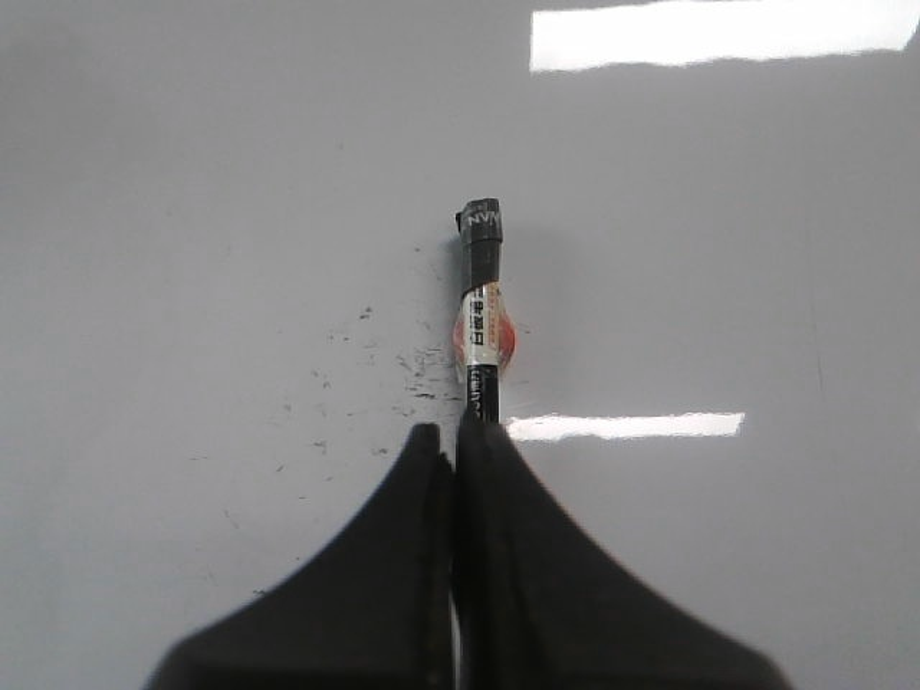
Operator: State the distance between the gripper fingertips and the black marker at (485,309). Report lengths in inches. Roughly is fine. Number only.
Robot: 8
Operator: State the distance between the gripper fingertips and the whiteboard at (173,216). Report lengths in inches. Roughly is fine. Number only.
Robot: 12
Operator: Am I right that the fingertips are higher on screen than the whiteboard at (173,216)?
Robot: no
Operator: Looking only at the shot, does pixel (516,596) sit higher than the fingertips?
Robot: no
